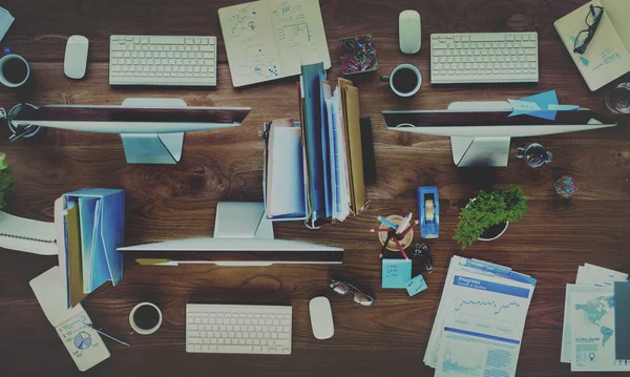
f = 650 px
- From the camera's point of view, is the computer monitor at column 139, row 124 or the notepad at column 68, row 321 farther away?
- I think the notepad.
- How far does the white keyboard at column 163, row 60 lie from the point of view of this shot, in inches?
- The depth is 66.4 in.
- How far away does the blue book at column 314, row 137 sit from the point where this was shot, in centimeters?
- Around 139.6 cm.
